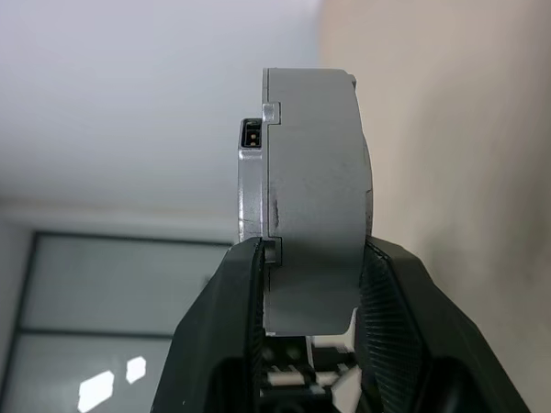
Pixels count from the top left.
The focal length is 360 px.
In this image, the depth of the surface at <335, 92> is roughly 11 cm.
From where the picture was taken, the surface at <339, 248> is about 9 cm away.
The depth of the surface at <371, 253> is 8 cm.
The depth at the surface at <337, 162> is 9 cm.
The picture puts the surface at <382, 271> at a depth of 8 cm.
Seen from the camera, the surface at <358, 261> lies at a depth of 9 cm.
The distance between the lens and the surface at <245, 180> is 10 cm.
